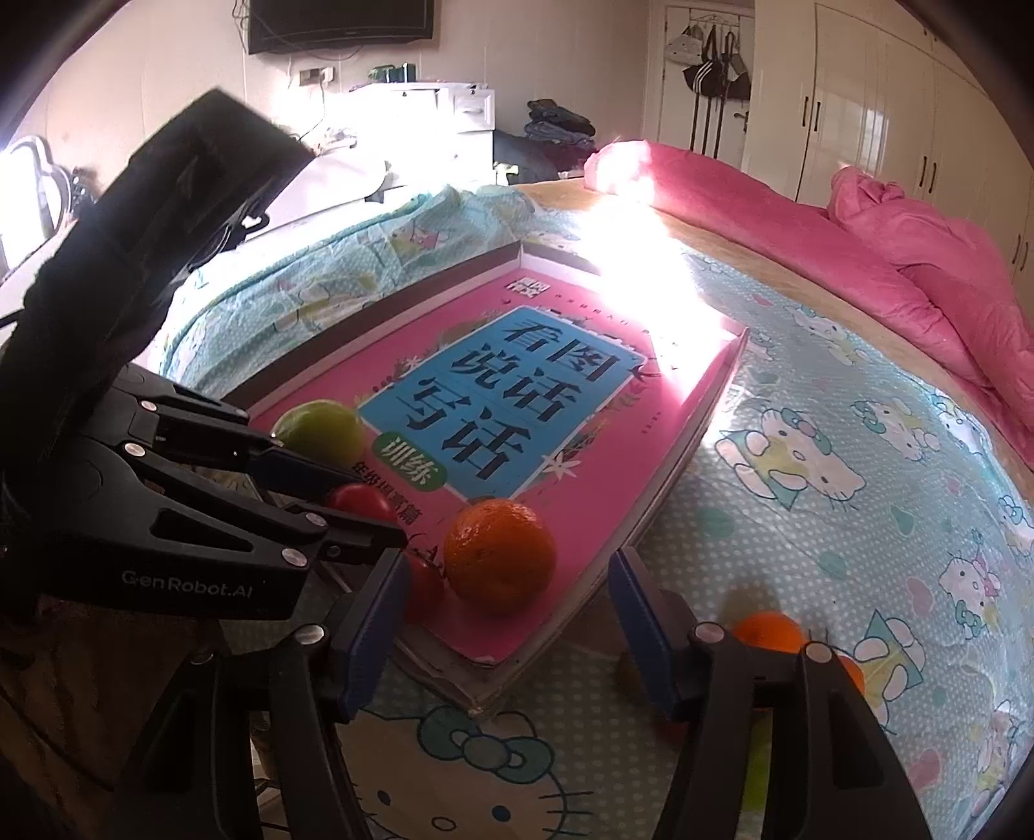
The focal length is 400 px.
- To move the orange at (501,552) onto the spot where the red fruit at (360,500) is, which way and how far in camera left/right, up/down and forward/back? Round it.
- Left: 0.06m, up: 0.01m, forward: 0.02m.
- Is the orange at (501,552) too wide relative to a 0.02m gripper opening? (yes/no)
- Yes.
